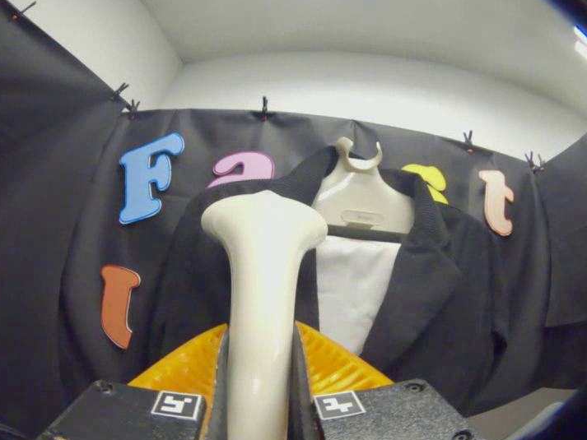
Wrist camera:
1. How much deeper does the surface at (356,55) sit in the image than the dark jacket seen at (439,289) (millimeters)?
1187 millimetres
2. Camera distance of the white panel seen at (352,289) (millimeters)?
239 millimetres
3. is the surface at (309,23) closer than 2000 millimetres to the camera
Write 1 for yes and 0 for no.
1
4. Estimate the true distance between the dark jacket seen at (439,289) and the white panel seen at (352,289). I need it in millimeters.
90 millimetres
